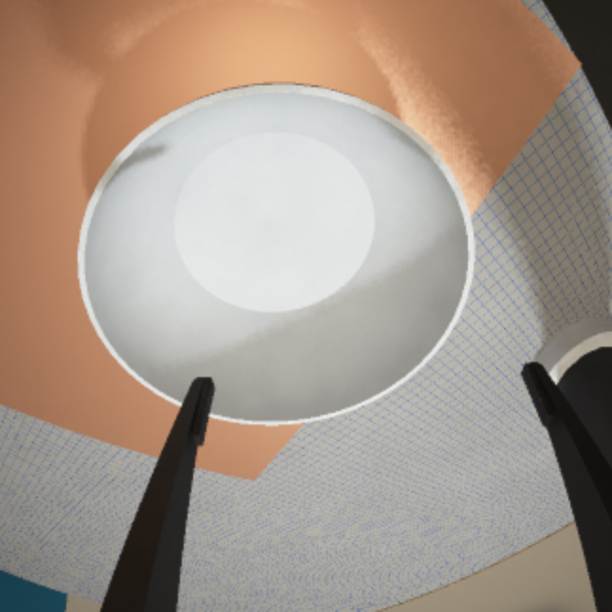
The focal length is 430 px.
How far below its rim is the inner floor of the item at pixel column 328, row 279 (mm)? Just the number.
56

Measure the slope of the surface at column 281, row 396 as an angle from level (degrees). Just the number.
78

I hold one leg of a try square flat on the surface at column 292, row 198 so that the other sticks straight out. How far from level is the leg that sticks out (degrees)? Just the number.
90

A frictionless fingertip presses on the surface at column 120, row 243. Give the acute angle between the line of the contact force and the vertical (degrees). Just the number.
65

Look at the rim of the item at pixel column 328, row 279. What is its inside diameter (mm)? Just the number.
151

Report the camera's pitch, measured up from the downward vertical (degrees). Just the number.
37

